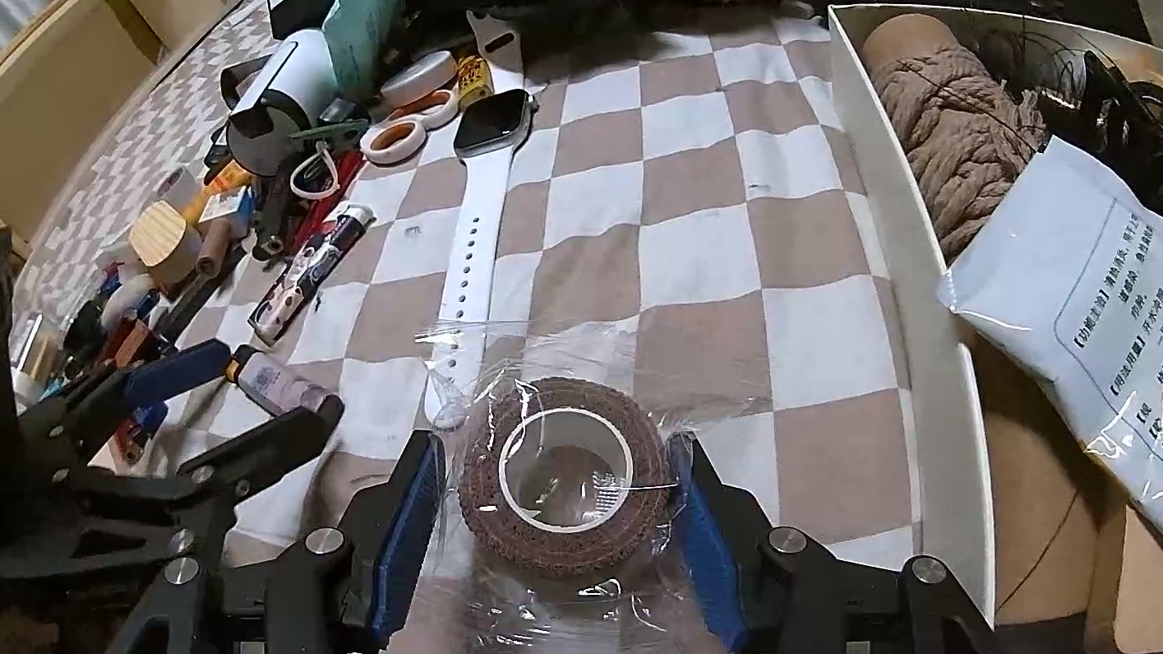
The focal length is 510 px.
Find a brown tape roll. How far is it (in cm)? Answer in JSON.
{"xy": [563, 480], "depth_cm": 10.9}
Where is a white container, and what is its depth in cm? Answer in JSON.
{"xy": [904, 242], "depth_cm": 11.4}
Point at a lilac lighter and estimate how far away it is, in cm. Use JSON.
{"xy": [288, 387], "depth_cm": 17.7}
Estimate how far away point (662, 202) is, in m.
0.178
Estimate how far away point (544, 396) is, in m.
0.113
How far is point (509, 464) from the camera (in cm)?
10.5
